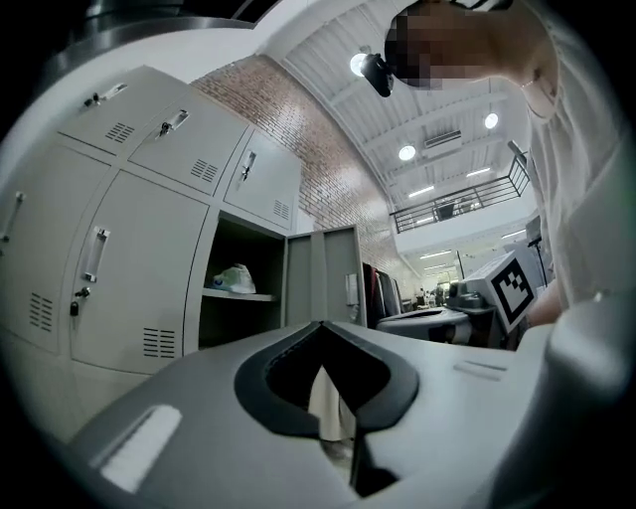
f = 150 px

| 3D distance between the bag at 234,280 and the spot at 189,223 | 20.5 cm |
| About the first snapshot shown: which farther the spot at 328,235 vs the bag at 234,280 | the spot at 328,235 |
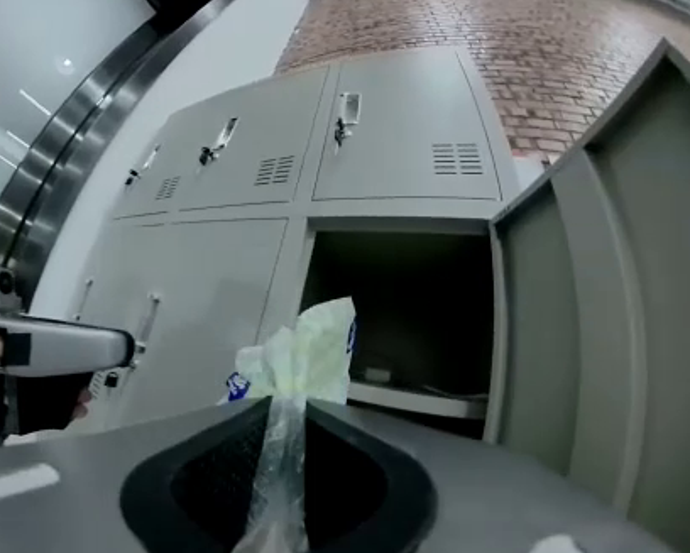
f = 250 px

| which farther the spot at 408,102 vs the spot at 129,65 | the spot at 129,65 |
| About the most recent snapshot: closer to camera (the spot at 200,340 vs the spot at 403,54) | the spot at 200,340 |
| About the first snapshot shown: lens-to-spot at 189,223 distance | 29.4 cm |
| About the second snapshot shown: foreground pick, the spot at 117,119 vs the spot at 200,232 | the spot at 200,232 |
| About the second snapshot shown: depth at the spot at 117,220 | 48.9 cm |
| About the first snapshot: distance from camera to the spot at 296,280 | 48.2 cm |
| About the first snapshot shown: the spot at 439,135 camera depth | 317.1 cm |
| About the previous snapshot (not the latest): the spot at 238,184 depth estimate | 42.3 cm |
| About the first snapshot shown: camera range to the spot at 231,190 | 40.1 cm |
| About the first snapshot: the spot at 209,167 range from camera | 34.9 cm |
